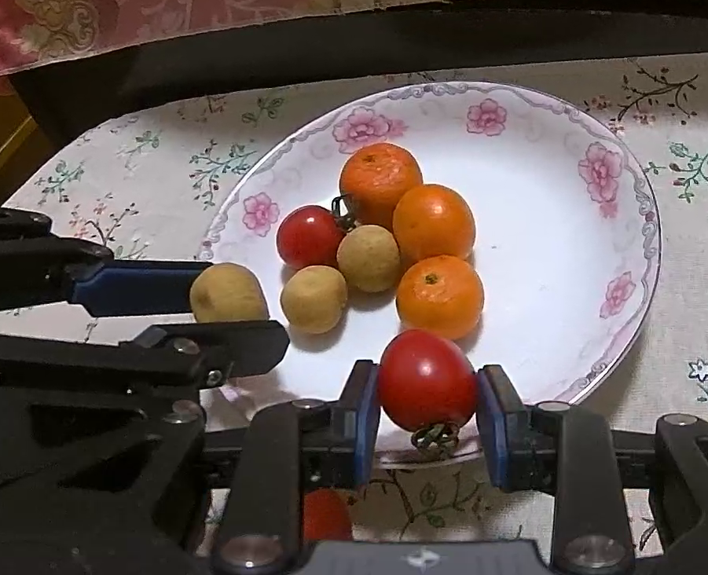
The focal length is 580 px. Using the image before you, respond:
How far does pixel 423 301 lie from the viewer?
7.90 inches

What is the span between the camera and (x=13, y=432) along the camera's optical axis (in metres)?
0.094

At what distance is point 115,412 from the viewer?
0.114 meters

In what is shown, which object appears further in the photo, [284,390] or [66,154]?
[66,154]

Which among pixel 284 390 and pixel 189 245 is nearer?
pixel 284 390

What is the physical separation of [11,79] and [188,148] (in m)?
0.223

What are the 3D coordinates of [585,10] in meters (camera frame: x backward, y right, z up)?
(-0.240, 0.108, 0.131)

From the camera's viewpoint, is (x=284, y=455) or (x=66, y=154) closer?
(x=284, y=455)

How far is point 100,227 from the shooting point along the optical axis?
0.329 m

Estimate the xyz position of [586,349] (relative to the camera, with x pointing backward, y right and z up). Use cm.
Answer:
(-17.8, 7.4, -2.1)

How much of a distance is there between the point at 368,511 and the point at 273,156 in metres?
0.162

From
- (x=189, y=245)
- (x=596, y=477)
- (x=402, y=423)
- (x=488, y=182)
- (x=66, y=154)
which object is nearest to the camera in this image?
(x=596, y=477)

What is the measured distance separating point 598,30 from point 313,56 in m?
0.163

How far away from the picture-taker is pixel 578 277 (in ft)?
0.681

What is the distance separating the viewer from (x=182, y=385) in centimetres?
13.8

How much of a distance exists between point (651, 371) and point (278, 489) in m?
0.161

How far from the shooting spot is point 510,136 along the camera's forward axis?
0.251m

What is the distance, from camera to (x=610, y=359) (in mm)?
160

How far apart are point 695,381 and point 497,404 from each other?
0.113m

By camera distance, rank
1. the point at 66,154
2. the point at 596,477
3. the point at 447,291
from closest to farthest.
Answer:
the point at 596,477, the point at 447,291, the point at 66,154

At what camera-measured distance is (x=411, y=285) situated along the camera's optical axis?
20.5 centimetres

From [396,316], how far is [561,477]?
15.5 cm

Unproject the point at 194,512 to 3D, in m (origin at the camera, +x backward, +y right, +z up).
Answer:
(-0.084, -0.025, -0.035)
